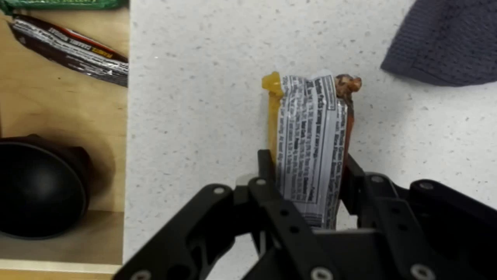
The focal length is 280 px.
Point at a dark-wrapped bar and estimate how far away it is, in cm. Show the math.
Pixel: (73, 52)
Edge pixels: (63, 65), (77, 33)
Size in the image = √((77 − 63)² + (65 − 33)²) = 35 px
True size ≈ 3.7 cm
Distance = focal length × true size ÷ size in the image = 280 × 3.7 ÷ 35 = 29.6 cm
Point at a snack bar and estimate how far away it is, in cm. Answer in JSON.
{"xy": [310, 125], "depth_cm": 13.8}
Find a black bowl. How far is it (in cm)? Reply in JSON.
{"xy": [39, 186], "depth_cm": 34.2}
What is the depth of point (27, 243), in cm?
31.2
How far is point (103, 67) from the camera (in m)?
0.286
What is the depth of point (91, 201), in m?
0.376
